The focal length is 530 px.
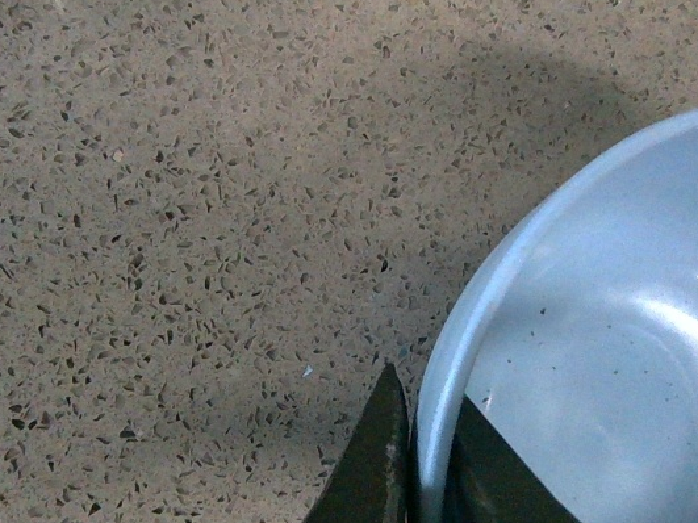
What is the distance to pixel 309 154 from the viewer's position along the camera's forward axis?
13.5 cm

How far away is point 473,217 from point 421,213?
15 mm

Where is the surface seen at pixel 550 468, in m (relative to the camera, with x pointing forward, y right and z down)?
(0.123, 0.048, 0.050)

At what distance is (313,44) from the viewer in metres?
0.14

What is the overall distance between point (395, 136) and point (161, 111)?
0.194 feet

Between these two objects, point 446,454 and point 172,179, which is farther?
point 172,179

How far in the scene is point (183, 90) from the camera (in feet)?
0.43

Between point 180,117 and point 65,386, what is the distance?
0.07 metres

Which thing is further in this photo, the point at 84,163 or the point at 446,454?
the point at 84,163

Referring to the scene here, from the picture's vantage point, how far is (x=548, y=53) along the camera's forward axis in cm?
15.2

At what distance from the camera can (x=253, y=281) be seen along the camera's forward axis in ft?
0.42

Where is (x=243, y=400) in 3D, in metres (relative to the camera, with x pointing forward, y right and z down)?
(0.122, -0.025, 0.032)

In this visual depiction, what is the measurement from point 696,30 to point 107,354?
0.20m

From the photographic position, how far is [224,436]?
120 millimetres

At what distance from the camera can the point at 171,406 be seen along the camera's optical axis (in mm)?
119

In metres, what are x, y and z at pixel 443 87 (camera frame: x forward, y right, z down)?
(0.145, 0.026, -0.048)

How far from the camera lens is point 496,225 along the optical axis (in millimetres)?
140

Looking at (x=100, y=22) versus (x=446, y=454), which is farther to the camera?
(x=100, y=22)

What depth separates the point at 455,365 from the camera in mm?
74

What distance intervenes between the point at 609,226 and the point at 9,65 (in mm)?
143

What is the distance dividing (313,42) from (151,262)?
0.07m
